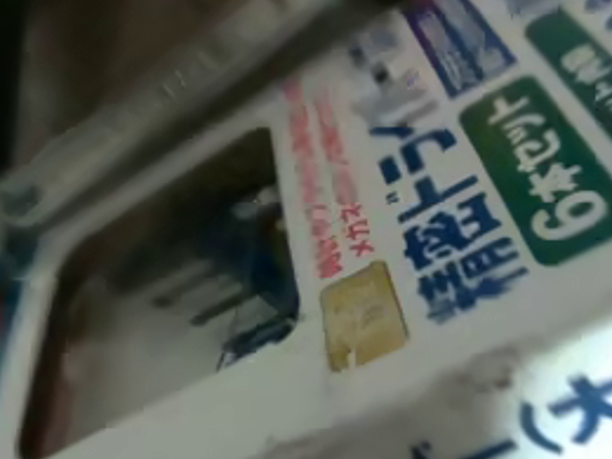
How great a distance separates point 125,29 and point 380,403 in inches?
4.17

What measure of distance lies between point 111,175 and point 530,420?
0.345ft

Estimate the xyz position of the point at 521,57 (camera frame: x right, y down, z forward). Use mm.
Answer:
(25, -21, 97)

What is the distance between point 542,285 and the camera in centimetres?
7.0

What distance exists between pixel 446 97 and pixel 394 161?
11 mm

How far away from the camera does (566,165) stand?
7.9 cm

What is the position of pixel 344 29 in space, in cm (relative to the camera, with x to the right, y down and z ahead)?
(0.7, -3.8, 14.9)

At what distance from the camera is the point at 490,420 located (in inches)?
2.76

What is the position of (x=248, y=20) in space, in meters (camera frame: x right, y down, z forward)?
(-0.012, -0.040, 0.149)

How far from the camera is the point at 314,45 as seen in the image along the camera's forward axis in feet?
0.491

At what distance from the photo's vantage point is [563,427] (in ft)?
0.230

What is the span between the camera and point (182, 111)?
0.151 m

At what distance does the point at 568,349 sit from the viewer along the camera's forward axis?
66 mm

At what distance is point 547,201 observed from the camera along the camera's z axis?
77mm

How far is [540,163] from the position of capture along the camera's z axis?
0.267ft
